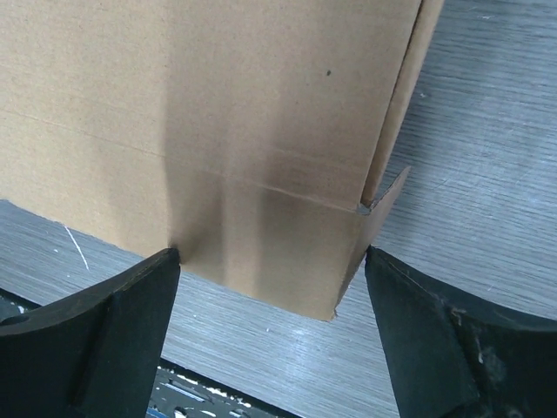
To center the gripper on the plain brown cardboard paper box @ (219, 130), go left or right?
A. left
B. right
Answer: A. left
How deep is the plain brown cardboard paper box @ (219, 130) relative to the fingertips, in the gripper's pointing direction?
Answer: 1.1cm
